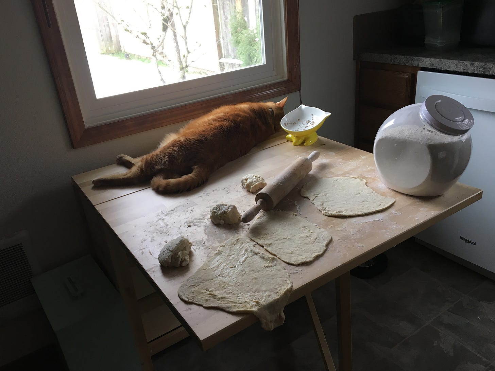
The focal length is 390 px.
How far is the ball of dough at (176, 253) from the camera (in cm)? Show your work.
Edge pixels: (160, 251), (190, 251)
Actual size ≈ 7.3 cm
Size in pixels = 190 - 160 = 30 px
Depth = focal length * actual size / size in pixels = 390 * 7.3 / 30 = 94.9 cm
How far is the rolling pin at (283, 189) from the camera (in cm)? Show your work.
Edge pixels: (241, 221), (319, 152)
Actual size ≈ 30.4 cm
Size in pixels = sqrt((319 - 241)^2 + (221 - 152)^2) = 104 px
Depth = focal length * actual size / size in pixels = 390 * 30.4 / 104 = 114.0 cm
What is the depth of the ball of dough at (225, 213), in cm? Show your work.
Edge pixels: (209, 215), (241, 215)
Actual size ≈ 8.6 cm
Size in pixels = 241 - 209 = 32 px
Depth = focal length * actual size / size in pixels = 390 * 8.6 / 32 = 104.8 cm
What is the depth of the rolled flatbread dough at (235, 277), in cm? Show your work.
Edge pixels: (181, 284), (284, 320)
Actual size ≈ 24.2 cm
Size in pixels = sqrt((284 - 181)^2 + (320 - 284)^2) = 109 px
Depth = focal length * actual size / size in pixels = 390 * 24.2 / 109 = 86.6 cm
